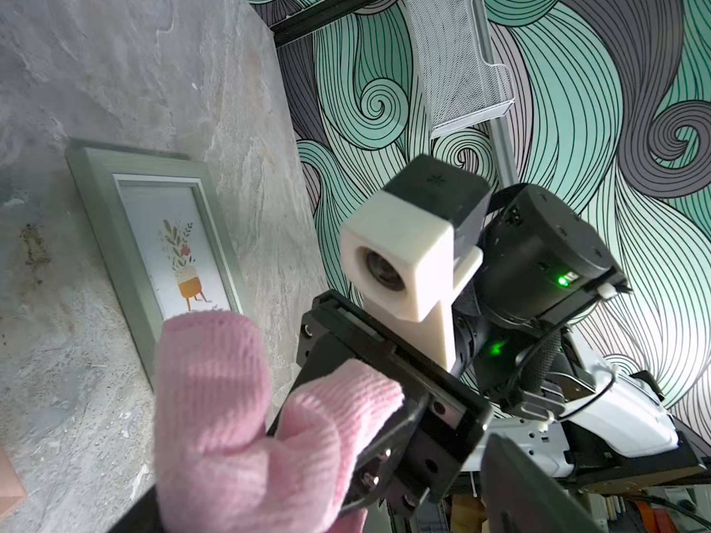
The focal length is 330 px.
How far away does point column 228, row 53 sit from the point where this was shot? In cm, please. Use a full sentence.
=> The camera sees point column 228, row 53 at a depth of 50.7 cm.
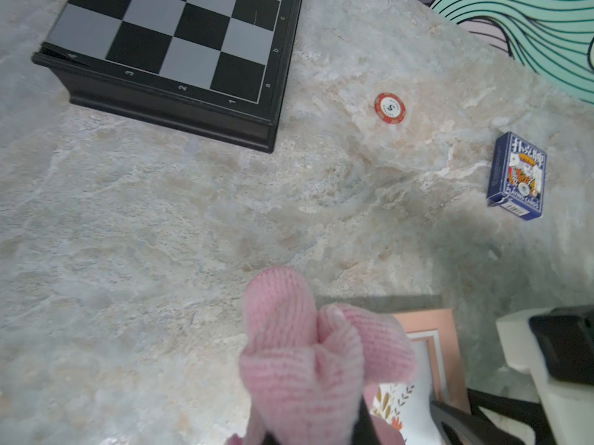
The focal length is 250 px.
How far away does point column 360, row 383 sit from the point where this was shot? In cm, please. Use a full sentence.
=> The camera sees point column 360, row 383 at a depth of 6.8 cm.
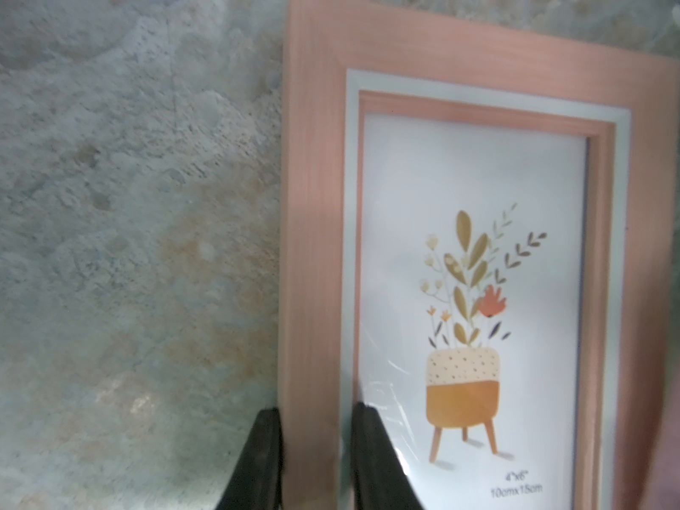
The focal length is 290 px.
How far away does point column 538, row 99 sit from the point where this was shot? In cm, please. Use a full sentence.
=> The camera sees point column 538, row 99 at a depth of 10.1 cm.
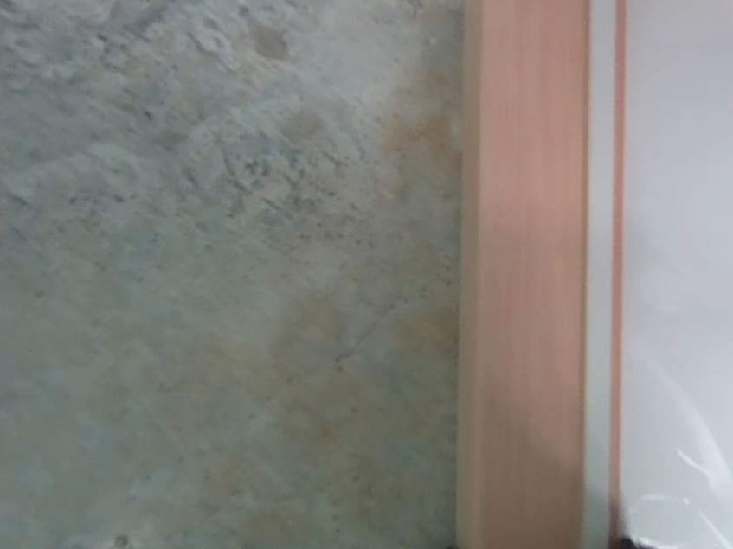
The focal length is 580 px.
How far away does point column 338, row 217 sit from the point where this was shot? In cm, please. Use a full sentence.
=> The camera sees point column 338, row 217 at a depth of 10.1 cm.
